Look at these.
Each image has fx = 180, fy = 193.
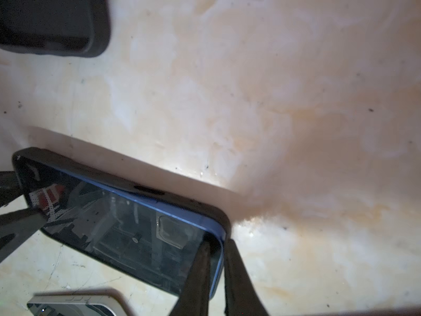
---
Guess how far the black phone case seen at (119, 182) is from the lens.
From the lens, the black phone case seen at (119, 182) is about 0.109 meters away.
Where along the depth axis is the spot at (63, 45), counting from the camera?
Relative to the camera, the spot at (63, 45) sits at a depth of 0.092 meters.
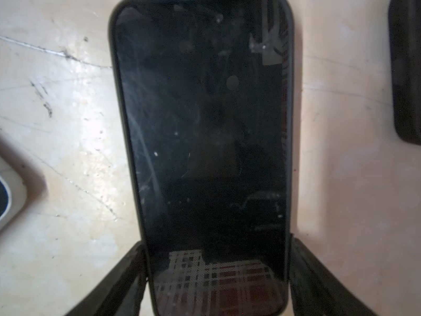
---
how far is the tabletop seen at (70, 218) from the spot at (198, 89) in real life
The distance separating the spot at (198, 89) and the tabletop seen at (70, 218) is roughly 0.092 meters.
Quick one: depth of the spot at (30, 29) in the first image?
The camera sees the spot at (30, 29) in the first image at a depth of 0.095 meters.
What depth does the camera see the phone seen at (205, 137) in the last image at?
The phone seen at (205, 137) in the last image appears at a camera distance of 0.081 meters.
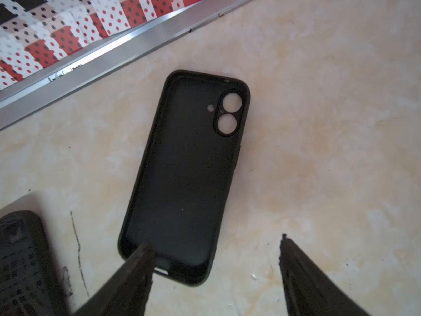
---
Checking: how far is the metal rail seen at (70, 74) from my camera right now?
The estimated depth of the metal rail seen at (70, 74) from the camera is 0.190 meters.
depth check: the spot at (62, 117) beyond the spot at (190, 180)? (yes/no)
Yes.
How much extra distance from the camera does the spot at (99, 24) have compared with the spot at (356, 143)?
In this image, the spot at (99, 24) is behind the spot at (356, 143) by roughly 0.057 meters.
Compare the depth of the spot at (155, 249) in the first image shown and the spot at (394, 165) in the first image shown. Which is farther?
Comparing the spot at (155, 249) in the first image shown with the spot at (394, 165) in the first image shown, the object at greater depth is the spot at (155, 249) in the first image shown.
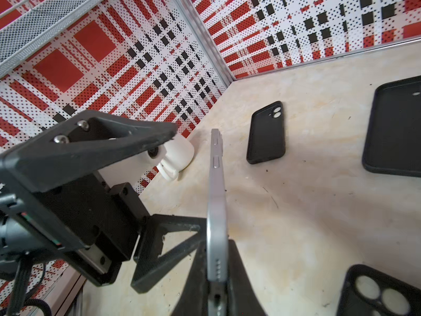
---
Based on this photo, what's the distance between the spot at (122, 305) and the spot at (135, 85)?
A straight line from the spot at (122, 305) to the spot at (135, 85) would be 0.514 meters long.
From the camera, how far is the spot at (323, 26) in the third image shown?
Looking through the camera, the spot at (323, 26) in the third image shown is about 0.148 meters away.
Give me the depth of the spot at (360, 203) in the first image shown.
Measured from the camera, the spot at (360, 203) in the first image shown is 0.083 meters away.
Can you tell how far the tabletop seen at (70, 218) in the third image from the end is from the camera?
The range from the camera to the tabletop seen at (70, 218) in the third image from the end is 0.097 meters.
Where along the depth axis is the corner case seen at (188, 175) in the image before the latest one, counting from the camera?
The camera sees the corner case seen at (188, 175) in the image before the latest one at a depth of 0.145 meters.
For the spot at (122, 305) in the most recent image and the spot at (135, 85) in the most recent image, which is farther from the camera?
As for the spot at (122, 305) in the most recent image and the spot at (135, 85) in the most recent image, the farther away is the spot at (135, 85) in the most recent image.
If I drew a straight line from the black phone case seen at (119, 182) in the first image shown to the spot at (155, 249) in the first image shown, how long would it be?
The segment joining the black phone case seen at (119, 182) in the first image shown and the spot at (155, 249) in the first image shown has a length of 0.047 meters.
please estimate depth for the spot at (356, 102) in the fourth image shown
In camera coordinates, the spot at (356, 102) in the fourth image shown has a depth of 0.276 meters.
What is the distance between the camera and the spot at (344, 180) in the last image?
The distance from the camera to the spot at (344, 180) in the last image is 0.220 meters.
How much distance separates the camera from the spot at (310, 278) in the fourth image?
The camera sees the spot at (310, 278) in the fourth image at a depth of 0.184 meters.
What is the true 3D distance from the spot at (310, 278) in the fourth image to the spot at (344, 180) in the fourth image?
The distance separating the spot at (310, 278) in the fourth image and the spot at (344, 180) in the fourth image is roughly 0.118 meters.
